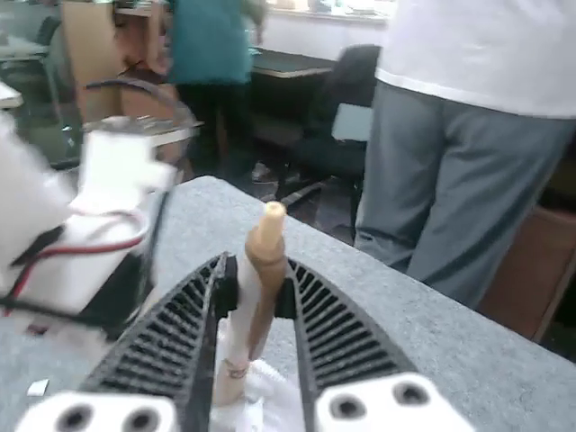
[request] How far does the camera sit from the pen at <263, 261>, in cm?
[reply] 11.9 centimeters
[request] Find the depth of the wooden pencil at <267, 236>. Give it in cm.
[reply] 11.8 centimeters
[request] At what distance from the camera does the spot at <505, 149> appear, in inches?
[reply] 23.9 inches
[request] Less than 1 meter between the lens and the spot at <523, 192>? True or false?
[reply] true
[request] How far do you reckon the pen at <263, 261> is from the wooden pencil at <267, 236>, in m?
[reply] 0.008 meters
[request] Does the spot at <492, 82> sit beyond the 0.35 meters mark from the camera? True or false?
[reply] true
